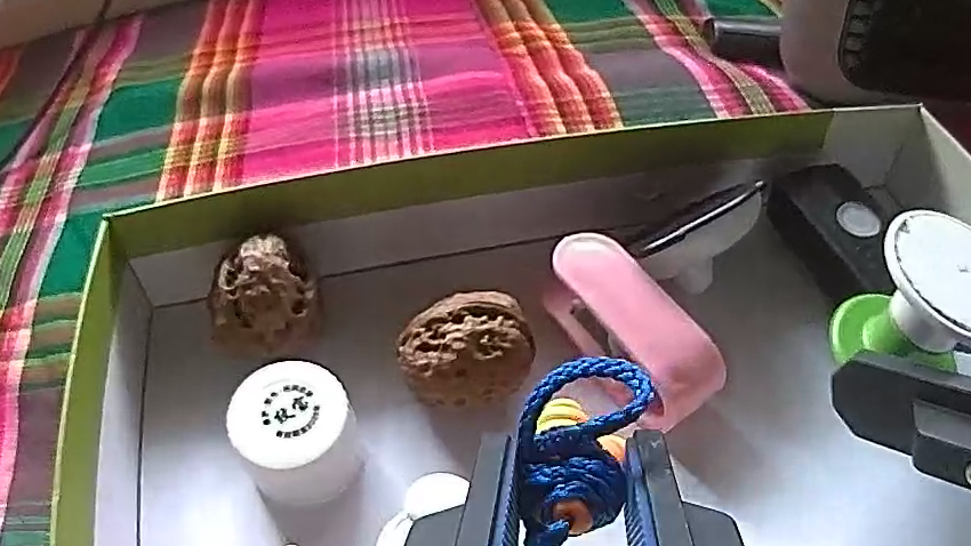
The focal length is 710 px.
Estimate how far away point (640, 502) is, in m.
0.10
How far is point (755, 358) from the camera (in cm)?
17.4
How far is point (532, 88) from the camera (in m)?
0.24
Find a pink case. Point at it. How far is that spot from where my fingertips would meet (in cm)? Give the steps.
Where the fingertips would meet: at (567, 457), depth ≈ 13.1 cm
Pink case: at (603, 298), depth ≈ 15.3 cm
Ahead = object depth - fingertip depth = 15.3 - 13.1 = 2.2 cm
Right of the fingertips ≈ 0.8 cm
Down from the fingertips ≈ -2.9 cm
Total distance = sqrt(ahead^2 + right^2 + down^2) = sqrt(2.2^2 + 0.8^2 + (-2.9)^2) = 3.7 cm
